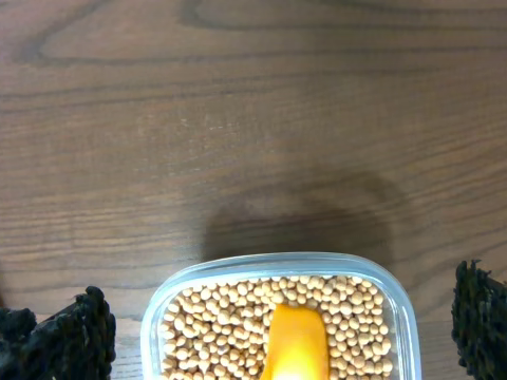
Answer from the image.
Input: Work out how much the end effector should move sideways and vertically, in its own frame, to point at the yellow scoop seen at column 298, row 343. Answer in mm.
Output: Right 15 mm, down 87 mm
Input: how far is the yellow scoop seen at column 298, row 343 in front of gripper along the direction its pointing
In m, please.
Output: About 0.066 m
